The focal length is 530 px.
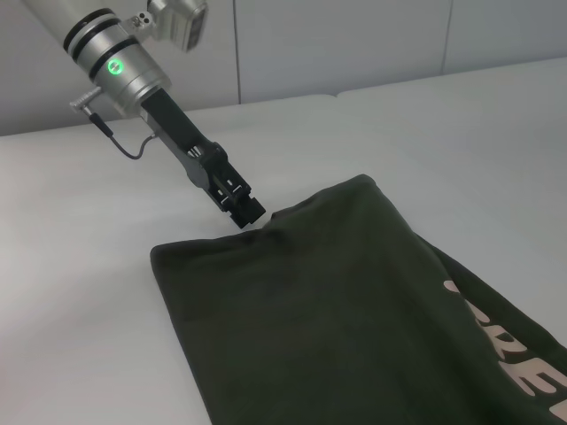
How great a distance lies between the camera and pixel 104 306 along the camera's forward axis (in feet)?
1.519

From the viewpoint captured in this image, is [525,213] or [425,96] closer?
[525,213]

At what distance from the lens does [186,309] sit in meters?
0.457

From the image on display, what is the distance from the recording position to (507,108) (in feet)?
2.778

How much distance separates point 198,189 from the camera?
0.636 metres

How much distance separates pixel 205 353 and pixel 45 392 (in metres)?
0.115

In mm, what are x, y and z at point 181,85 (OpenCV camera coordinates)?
(-171, -204, 854)

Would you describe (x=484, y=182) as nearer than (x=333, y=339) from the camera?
No

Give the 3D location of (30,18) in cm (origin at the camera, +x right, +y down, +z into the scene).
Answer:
(-35.3, -26.8, 74.0)

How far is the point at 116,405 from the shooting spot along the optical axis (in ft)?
1.232

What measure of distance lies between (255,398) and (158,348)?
94 mm

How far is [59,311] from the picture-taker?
0.459 m

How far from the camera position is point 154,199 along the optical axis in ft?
2.032

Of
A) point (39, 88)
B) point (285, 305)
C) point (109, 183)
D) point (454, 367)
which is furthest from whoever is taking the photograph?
point (39, 88)

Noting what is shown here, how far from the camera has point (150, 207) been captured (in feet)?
1.981

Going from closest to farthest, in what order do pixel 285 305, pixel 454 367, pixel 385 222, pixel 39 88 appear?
pixel 454 367 < pixel 285 305 < pixel 385 222 < pixel 39 88

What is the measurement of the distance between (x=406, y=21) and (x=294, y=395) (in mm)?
733

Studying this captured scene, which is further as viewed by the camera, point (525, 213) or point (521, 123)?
point (521, 123)

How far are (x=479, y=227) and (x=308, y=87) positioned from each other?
46.3 centimetres

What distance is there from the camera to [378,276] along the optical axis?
0.490 metres

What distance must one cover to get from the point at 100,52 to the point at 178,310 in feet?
0.736

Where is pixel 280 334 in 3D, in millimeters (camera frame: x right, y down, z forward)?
(-7, 97, 431)

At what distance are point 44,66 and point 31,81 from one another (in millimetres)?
30
